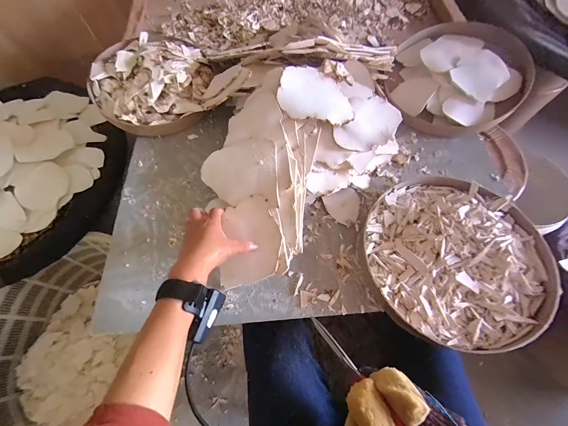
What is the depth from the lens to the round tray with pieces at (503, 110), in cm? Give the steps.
Edge pixels: (384, 82), (533, 82)
Actual size parallel to the image plane: about 36.6 cm
Size in the image = 533 - 384 = 149 px
Focal length: about 260 px
Distance = focal length * actual size / size in the image = 260 * 36.6 / 149 = 63.9 cm
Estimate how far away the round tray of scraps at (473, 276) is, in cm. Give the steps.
Edge pixels: (366, 267), (558, 267)
Actual size parallel to the image plane: about 33.7 cm
Size in the image = 558 - 366 = 192 px
Distance = focal length * actual size / size in the image = 260 * 33.7 / 192 = 45.6 cm
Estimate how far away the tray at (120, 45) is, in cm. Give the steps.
Edge pixels: (102, 51), (180, 132)
Actual size parallel to the image plane: about 28.0 cm
Size in the image = sqrt((180 - 102)^2 + (132 - 51)^2) = 112 px
Distance = focal length * actual size / size in the image = 260 * 28.0 / 112 = 65.0 cm
